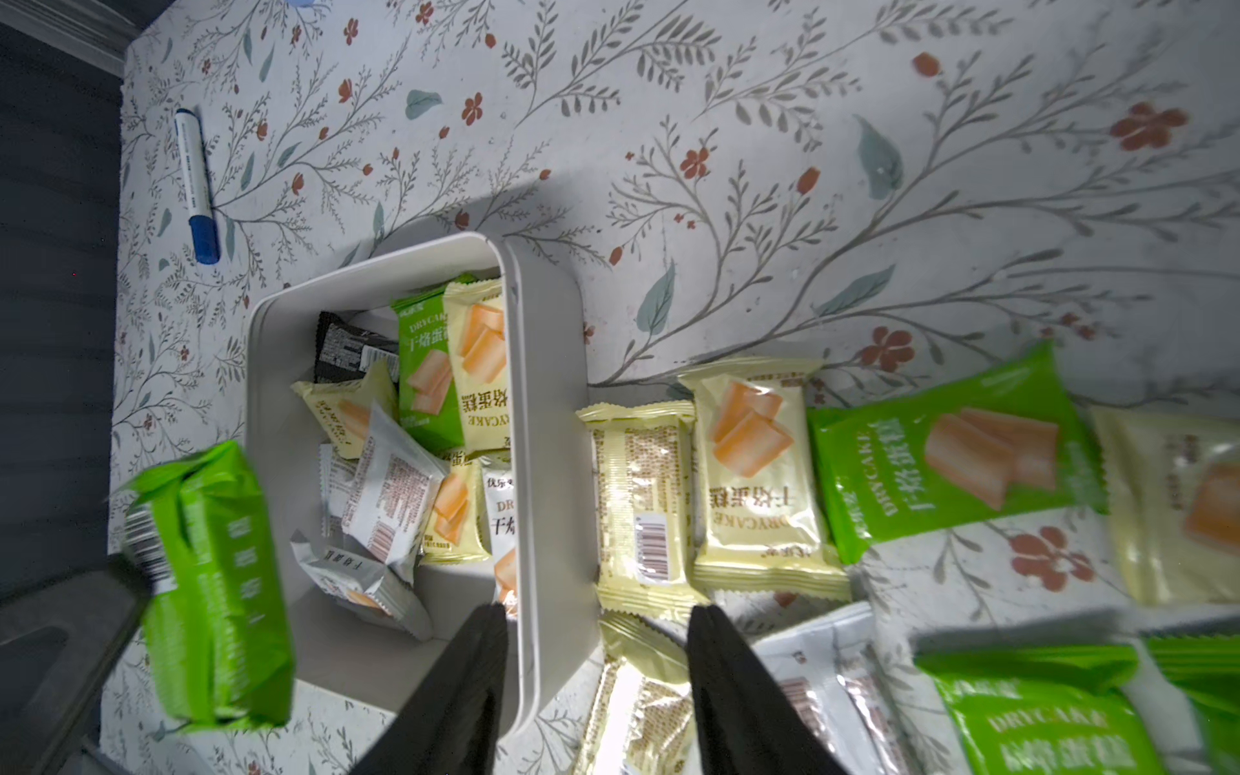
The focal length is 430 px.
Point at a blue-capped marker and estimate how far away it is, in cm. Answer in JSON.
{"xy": [195, 182], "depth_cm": 38.8}
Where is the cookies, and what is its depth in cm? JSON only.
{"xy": [750, 469], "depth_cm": 16.5}
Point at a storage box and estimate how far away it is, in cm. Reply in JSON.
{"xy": [550, 402], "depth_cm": 18.2}
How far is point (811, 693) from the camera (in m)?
0.15
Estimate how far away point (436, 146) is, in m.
0.27
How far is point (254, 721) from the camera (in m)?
0.12
